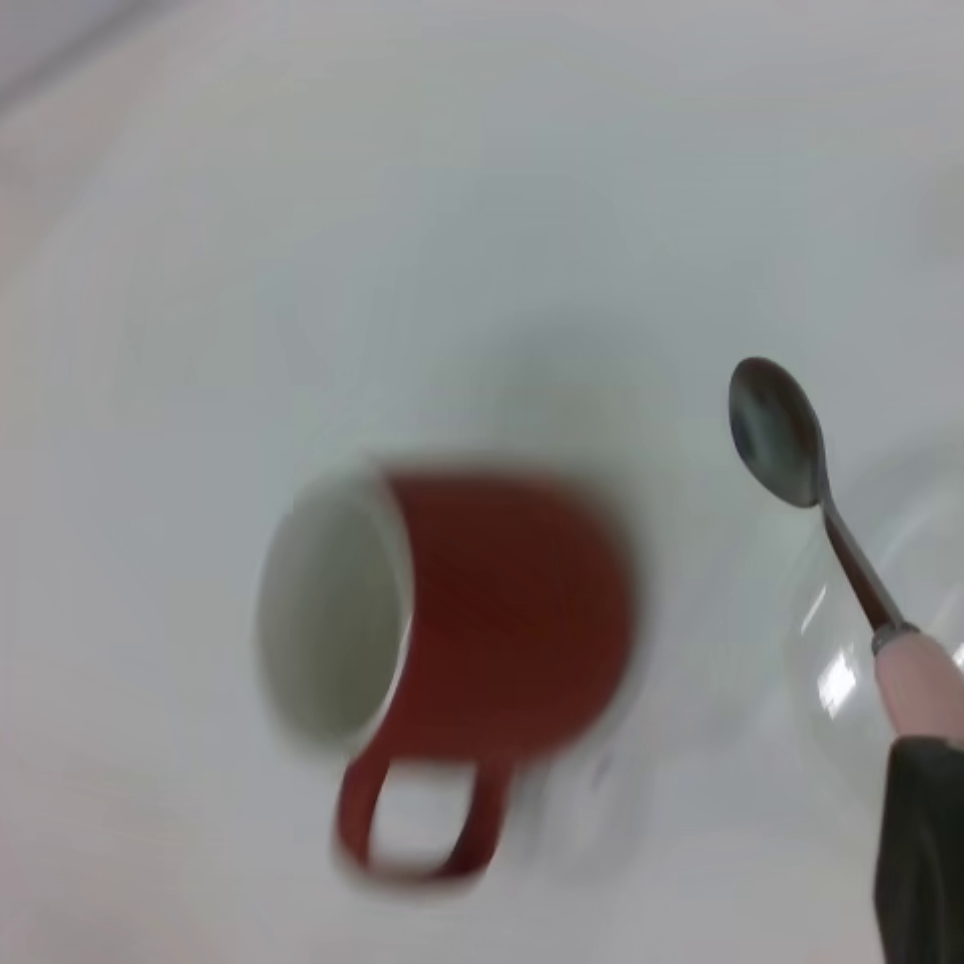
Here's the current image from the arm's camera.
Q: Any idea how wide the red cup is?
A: My estimate is 104 millimeters.
